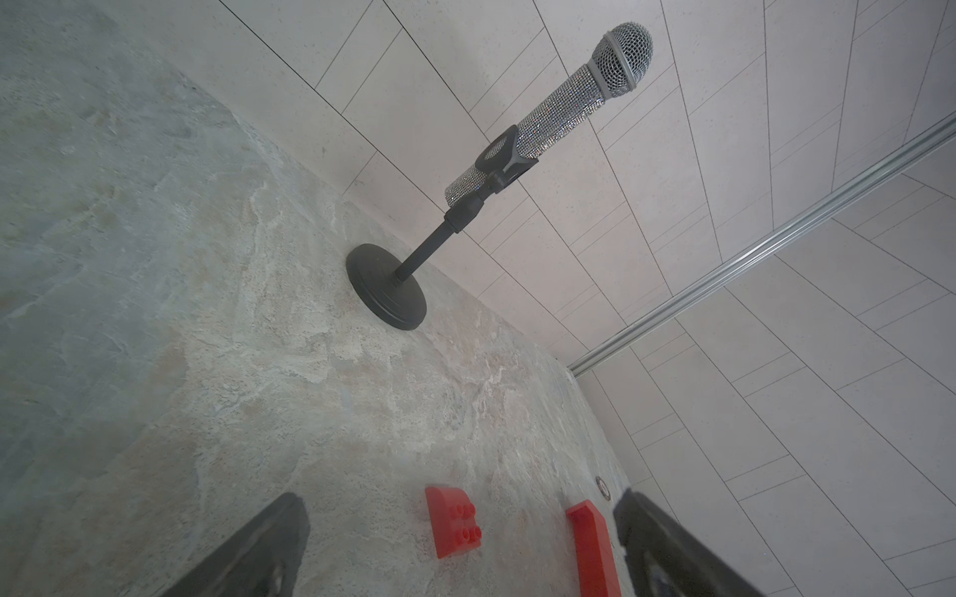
To aim the arm at the sloped red brick, jog it 0.8 cm to the left and 14.7 cm down.
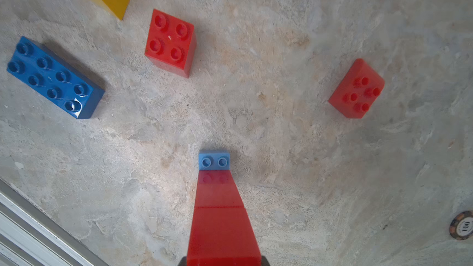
To aim the arm at the dark blue brick @ [55, 77], jog it 14.4 cm to the left and 7.5 cm up.
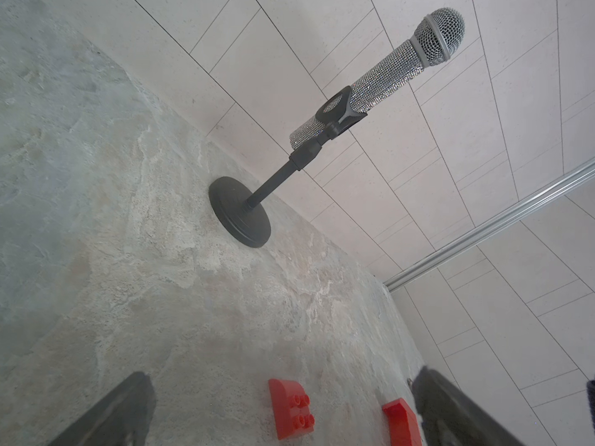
To aim the arm at the sloped red brick, jog it 0.6 cm to the right and 16.0 cm down.
